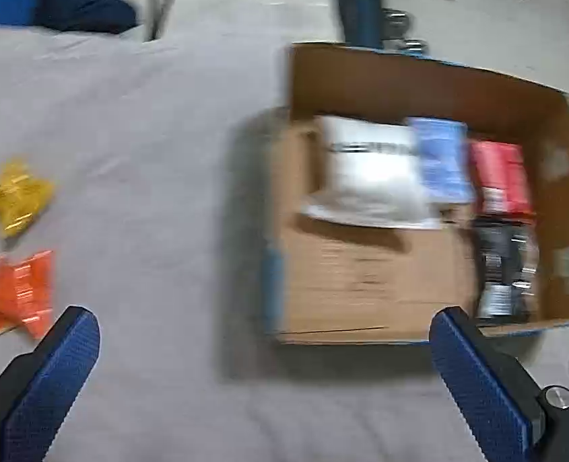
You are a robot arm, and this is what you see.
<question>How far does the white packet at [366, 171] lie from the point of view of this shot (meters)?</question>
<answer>0.375 m</answer>
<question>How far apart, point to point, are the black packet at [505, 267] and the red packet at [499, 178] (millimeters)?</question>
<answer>99 mm</answer>
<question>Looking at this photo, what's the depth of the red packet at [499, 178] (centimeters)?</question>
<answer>42.0 cm</answer>
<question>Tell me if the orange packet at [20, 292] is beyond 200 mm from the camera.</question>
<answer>yep</answer>
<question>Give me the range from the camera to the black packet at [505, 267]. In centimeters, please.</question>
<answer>40.4 cm</answer>
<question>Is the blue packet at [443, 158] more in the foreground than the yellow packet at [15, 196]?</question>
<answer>nope</answer>
